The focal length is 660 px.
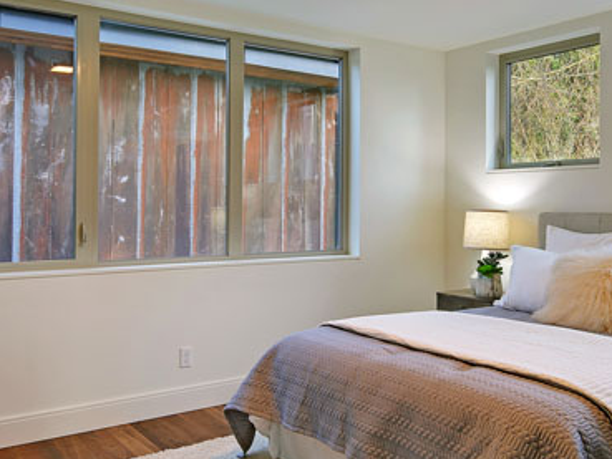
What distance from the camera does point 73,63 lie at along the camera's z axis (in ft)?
12.2

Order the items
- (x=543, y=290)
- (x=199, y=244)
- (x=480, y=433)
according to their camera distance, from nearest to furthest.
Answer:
1. (x=480, y=433)
2. (x=543, y=290)
3. (x=199, y=244)

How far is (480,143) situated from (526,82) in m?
0.54

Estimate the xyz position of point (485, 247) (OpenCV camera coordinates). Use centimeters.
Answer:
(122, 12, 444)

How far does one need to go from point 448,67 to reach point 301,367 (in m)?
3.13

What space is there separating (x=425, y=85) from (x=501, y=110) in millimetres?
604

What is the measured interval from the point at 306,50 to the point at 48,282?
2304 mm

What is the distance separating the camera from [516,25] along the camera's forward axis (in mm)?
4331

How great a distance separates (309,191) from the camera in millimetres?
4682

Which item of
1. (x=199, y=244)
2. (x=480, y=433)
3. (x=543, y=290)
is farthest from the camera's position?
(x=199, y=244)

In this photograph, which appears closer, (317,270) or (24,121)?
(24,121)

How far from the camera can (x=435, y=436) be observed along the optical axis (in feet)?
6.94

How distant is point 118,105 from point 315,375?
209 cm

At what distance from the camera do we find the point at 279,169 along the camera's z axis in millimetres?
4534

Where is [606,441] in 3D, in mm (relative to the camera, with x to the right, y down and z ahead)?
(845, 596, 1822)

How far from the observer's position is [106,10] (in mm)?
3769

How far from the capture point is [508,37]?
458 cm

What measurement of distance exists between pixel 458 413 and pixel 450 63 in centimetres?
357

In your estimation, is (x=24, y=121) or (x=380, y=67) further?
(x=380, y=67)

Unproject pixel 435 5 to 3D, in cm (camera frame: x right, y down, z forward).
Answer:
(78, -134, 393)

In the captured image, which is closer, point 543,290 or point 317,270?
point 543,290

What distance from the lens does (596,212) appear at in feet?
13.2

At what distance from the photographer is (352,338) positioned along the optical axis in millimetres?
2859
